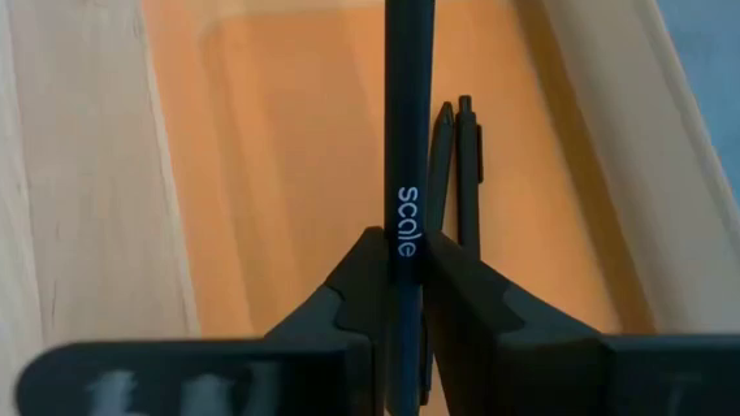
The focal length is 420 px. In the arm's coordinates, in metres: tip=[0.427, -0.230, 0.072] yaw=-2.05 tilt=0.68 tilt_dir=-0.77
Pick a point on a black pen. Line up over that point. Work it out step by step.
Black pen: at (409, 143)
Where the gripper would land: (407, 252)
Gap right in the image ~ -0.007 m
Gap up in the image ~ 0.020 m
Image right, in the arm's axes = (cos(yaw), sin(yaw)) = (cos(-2.05), sin(-2.05)) = (-0.461, -0.887)
Image up, in the arm's axes = (-sin(yaw), cos(yaw)) = (0.887, -0.461)
Move = gap right * image right + gap up * image up = -0.007 * (-0.461, -0.887) + 0.020 * (0.887, -0.461) = (0.021, -0.003) m
Goal = tip + move = (0.427, -0.230) + (0.021, -0.003) = (0.448, -0.233) m
Length of the move = sqrt(0.021**2 + (-0.003)**2) = 0.021 m
Already lined up (within 0.02 m)? 0.021 >= 0.02, so no
